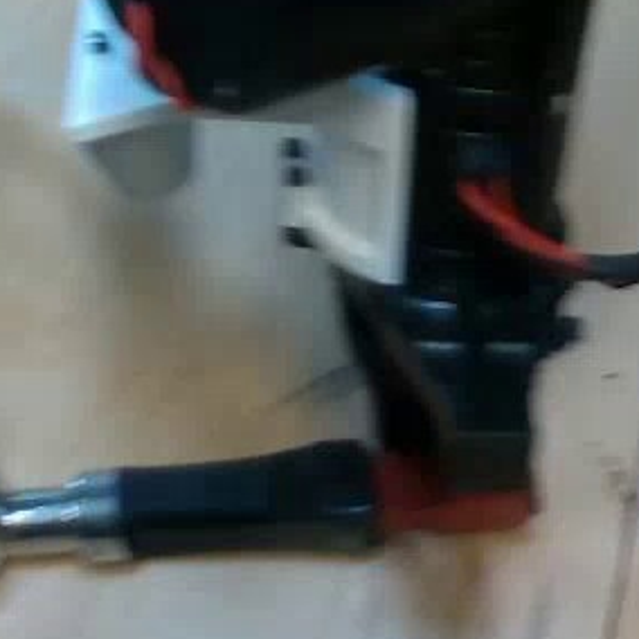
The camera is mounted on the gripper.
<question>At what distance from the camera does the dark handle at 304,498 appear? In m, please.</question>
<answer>Roughly 0.38 m from the viewpoint.</answer>
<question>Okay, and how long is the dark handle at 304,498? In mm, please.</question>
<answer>68 mm end to end.</answer>
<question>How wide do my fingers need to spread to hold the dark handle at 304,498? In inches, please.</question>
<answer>1 in</answer>
